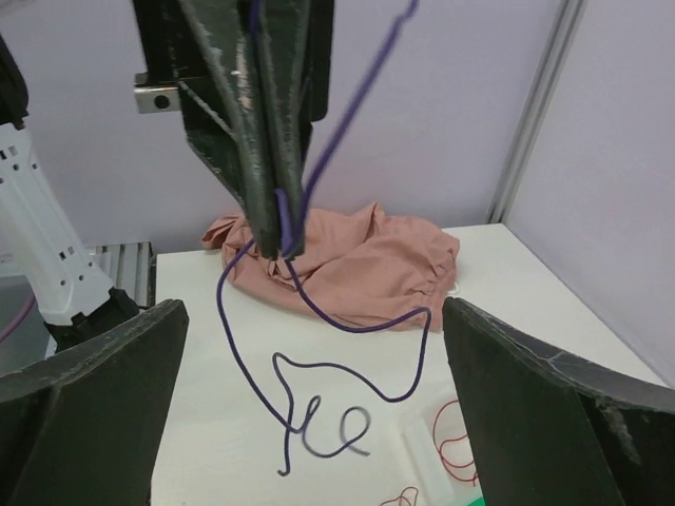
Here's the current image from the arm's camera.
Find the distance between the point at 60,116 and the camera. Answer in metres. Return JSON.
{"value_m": 0.648}
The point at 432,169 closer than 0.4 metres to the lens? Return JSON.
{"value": false}
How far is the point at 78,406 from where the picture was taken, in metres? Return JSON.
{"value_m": 0.080}
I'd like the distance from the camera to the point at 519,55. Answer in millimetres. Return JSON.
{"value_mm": 809}
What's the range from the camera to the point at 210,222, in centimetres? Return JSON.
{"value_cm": 83.1}
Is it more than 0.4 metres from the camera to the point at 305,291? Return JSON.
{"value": true}
